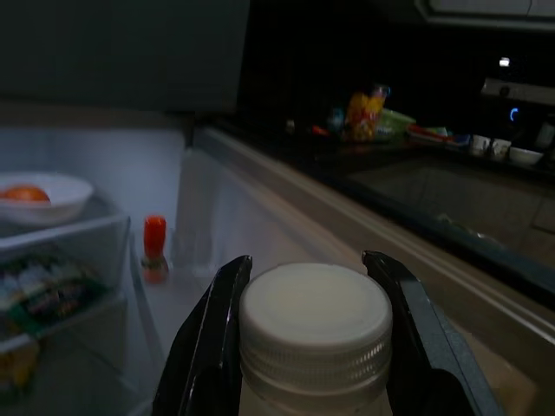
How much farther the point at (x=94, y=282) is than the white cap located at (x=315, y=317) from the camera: 628 mm.
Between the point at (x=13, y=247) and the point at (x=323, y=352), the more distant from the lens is the point at (x=13, y=247).
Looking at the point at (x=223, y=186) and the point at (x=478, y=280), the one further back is the point at (x=223, y=186).
